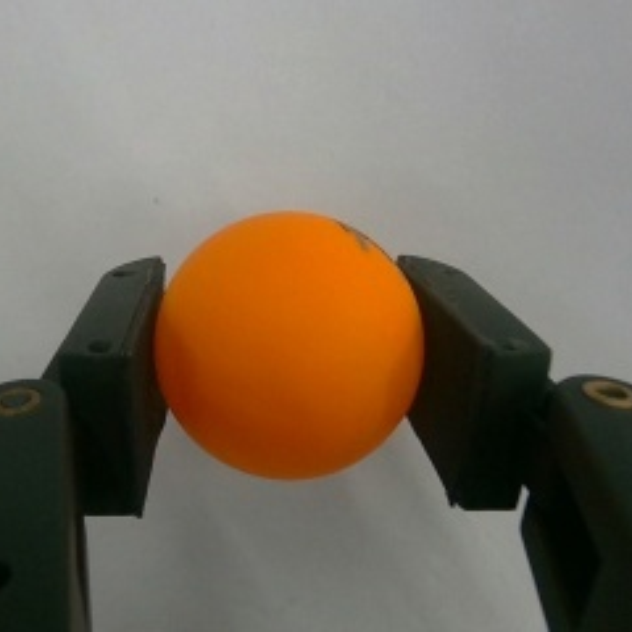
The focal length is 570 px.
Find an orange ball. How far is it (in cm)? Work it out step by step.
Location: (290, 341)
Endpoints: (156, 344), (422, 344)
Apparent size = 422 - 156 = 266 px
Actual size ≈ 4.2 cm
Distance = focal length · actual size / apparent size = 570 · 4.2 / 266 = 9.0 cm
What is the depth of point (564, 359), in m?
0.136
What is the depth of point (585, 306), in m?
0.136
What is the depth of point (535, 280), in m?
0.136
